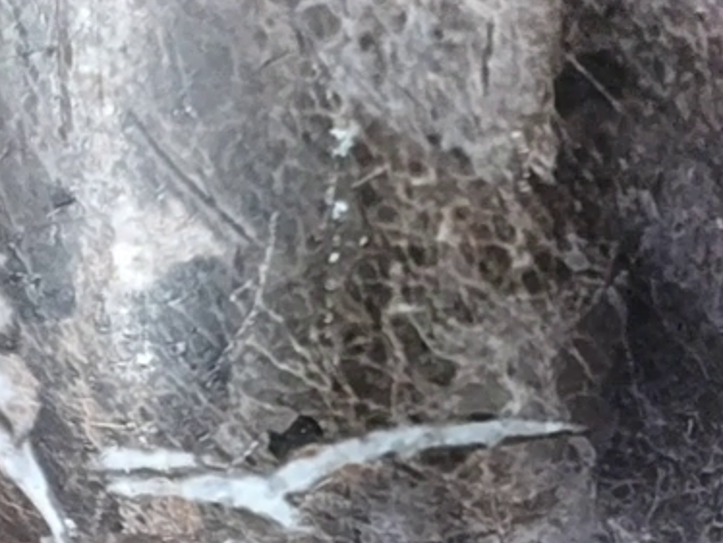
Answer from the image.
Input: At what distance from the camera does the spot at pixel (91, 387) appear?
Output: I'd estimate 3.5 inches.
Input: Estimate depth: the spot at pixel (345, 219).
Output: Its depth is about 3.2 inches.
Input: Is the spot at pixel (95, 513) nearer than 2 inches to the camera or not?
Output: No
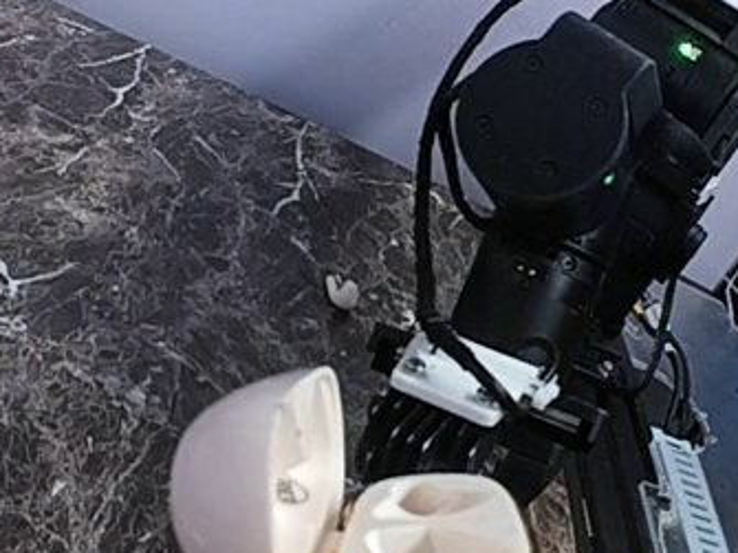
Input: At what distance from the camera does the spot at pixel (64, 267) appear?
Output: I'd estimate 15.3 inches.
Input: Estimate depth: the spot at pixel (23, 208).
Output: Its depth is about 16.1 inches.
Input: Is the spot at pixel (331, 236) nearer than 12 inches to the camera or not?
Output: No
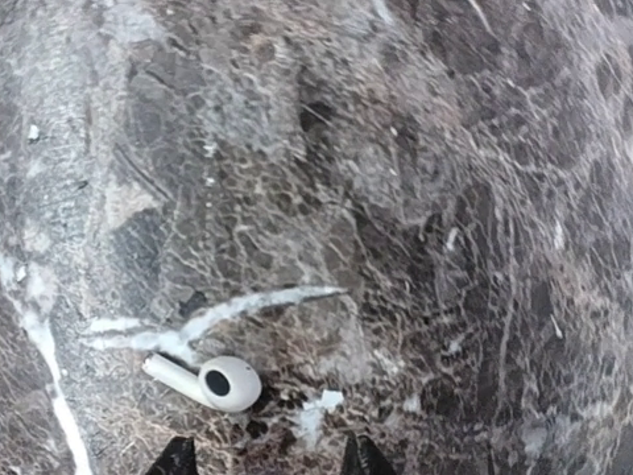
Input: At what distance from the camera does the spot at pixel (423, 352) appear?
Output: I'd estimate 5.0 inches.
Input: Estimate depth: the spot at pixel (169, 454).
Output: Its depth is about 3.4 inches.
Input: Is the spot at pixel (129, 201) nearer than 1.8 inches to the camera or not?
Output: No
